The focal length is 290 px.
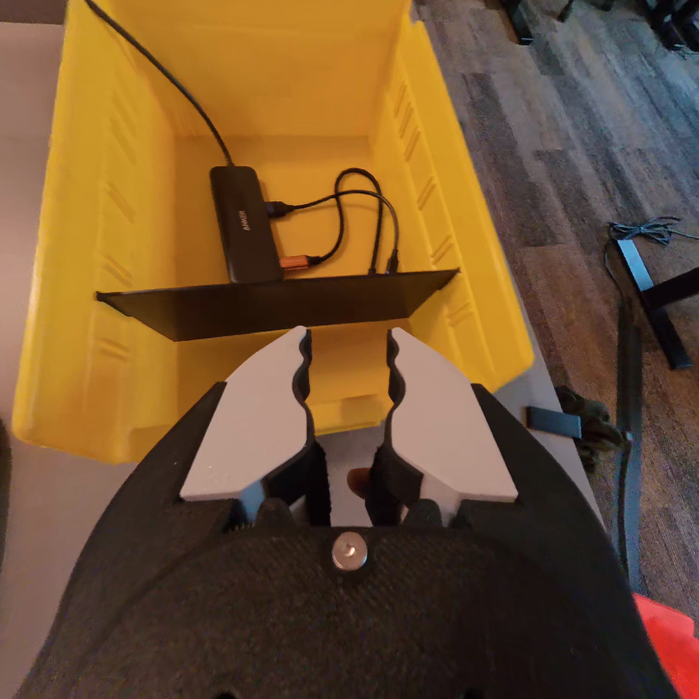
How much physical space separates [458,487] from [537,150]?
1.81 m

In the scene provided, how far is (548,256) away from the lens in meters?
1.19

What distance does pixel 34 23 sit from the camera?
0.29 m

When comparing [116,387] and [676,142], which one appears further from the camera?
[676,142]

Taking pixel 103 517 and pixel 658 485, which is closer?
pixel 103 517

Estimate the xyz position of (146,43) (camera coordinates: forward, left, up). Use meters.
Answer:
(0.210, 0.145, 0.219)

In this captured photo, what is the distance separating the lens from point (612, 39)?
1697 millimetres

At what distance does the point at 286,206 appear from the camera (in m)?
0.25

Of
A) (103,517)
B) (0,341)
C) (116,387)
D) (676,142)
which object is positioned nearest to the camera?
(103,517)

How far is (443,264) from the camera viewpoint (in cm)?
19.6

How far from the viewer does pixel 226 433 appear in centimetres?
7.6

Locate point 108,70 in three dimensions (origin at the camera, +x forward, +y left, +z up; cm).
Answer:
(18.2, 15.0, 17.4)

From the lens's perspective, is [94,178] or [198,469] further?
[94,178]

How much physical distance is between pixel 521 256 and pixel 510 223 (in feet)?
0.51

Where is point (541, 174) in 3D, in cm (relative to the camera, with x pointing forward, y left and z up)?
(131.7, -86.2, 78.6)

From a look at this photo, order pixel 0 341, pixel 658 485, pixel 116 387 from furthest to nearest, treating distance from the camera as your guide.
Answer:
pixel 658 485 > pixel 0 341 > pixel 116 387

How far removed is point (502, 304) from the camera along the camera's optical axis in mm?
152

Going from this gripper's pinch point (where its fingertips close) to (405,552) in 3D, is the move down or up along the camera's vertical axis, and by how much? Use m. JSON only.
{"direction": "down", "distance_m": 0.043}

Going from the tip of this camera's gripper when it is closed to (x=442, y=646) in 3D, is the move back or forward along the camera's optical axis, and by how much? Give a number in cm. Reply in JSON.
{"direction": "back", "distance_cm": 10.4}

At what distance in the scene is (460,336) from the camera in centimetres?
18.6

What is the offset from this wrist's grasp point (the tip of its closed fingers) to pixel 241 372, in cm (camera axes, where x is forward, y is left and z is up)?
(-4.8, 3.5, -1.6)

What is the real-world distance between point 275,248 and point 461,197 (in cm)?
14.1

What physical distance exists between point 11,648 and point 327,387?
0.22 meters

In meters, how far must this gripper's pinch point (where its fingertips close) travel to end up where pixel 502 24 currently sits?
2.43

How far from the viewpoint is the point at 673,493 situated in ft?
3.20

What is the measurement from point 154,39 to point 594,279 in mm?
1500

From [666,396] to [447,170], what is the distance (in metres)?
1.45
